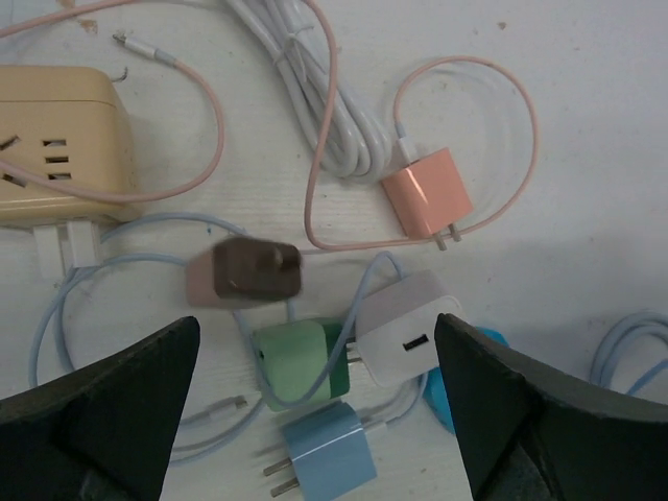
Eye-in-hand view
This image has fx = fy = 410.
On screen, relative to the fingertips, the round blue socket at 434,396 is lower.
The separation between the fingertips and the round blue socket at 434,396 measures 137 millimetres.
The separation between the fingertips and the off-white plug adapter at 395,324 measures 57 millimetres.
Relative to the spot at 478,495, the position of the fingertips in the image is higher.
